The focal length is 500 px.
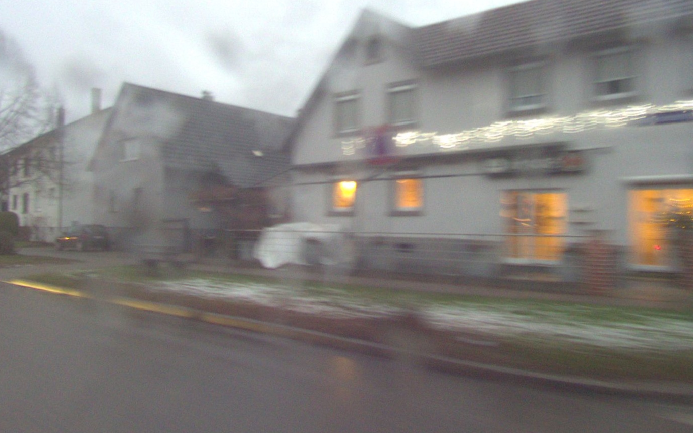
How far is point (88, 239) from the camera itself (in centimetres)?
2528

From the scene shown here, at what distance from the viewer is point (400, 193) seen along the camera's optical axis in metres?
17.3

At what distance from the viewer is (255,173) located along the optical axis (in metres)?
28.0

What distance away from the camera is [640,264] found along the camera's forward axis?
13.2 meters

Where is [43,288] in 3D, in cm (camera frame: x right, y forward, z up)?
(-749, 1206, -172)

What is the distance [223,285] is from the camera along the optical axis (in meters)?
10.8

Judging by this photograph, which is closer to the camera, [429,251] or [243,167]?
[429,251]

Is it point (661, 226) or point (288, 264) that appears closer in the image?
point (661, 226)

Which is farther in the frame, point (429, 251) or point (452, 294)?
point (429, 251)

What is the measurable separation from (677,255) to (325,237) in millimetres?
9515

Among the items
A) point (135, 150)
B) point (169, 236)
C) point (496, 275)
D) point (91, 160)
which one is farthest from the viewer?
point (91, 160)

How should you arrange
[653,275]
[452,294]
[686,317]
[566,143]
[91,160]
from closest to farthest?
[686,317]
[452,294]
[653,275]
[566,143]
[91,160]

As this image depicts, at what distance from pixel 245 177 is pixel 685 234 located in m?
20.3

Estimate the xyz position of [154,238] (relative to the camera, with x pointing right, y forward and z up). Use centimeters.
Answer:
(-986, 2535, -109)

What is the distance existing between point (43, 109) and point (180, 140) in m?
6.48

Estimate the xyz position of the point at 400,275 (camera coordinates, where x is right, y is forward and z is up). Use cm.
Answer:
(139, 1324, -152)

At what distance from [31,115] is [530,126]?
2085 centimetres

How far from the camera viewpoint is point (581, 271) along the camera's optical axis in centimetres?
1099

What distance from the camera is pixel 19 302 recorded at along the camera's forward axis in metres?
9.71

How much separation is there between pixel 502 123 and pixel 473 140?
38.5 inches

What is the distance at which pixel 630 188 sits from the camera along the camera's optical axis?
13.3m

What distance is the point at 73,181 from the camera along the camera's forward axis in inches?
1242

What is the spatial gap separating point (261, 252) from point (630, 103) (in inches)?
449
